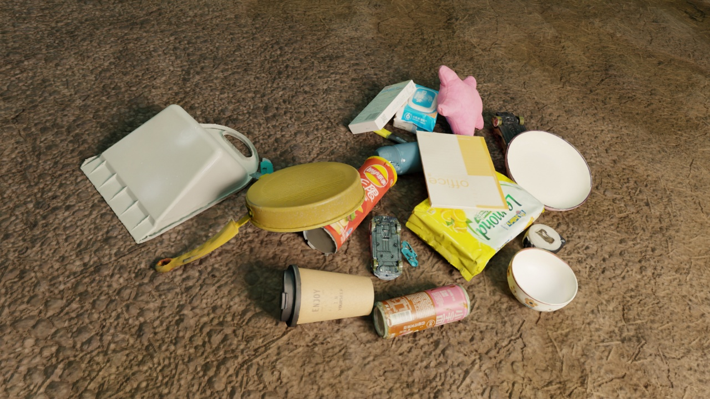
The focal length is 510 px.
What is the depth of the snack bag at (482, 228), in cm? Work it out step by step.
Edges: (436, 251), (511, 180)
Physical size ≈ 19.1 cm
Size in pixels = sqrt((511 - 436)^2 + (251 - 180)^2) = 103 px
Distance = focal length * physical size / size in pixels = 510 * 19.1 / 103 = 94.6 cm
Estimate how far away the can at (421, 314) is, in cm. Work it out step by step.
Edges: (373, 323), (469, 299)
Physical size ≈ 15.4 cm
Size in pixels = sqrt((469 - 373)^2 + (323 - 299)^2) = 99 px
Distance = focal length * physical size / size in pixels = 510 * 15.4 / 99 = 79.3 cm
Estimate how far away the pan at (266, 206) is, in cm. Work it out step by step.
Edges: (157, 262), (362, 202)
Physical size ≈ 34.7 cm
Size in pixels = sqrt((362 - 157)^2 + (262 - 202)^2) = 214 px
Distance = focal length * physical size / size in pixels = 510 * 34.7 / 214 = 82.7 cm
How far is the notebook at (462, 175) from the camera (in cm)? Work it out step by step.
Edges: (417, 132), (507, 208)
Physical size ≈ 22.5 cm
Size in pixels = sqrt((507 - 417)^2 + (208 - 132)^2) = 118 px
Distance = focal length * physical size / size in pixels = 510 * 22.5 / 118 = 97.2 cm
